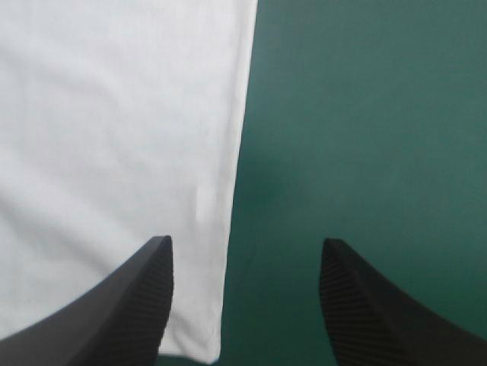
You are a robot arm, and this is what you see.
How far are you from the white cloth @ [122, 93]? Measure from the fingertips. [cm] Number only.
14.1
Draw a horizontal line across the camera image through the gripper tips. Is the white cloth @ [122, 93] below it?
no
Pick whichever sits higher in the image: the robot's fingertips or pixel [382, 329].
the robot's fingertips
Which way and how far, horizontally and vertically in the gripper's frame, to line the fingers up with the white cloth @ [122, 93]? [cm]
left: 7.1 and up: 3.5
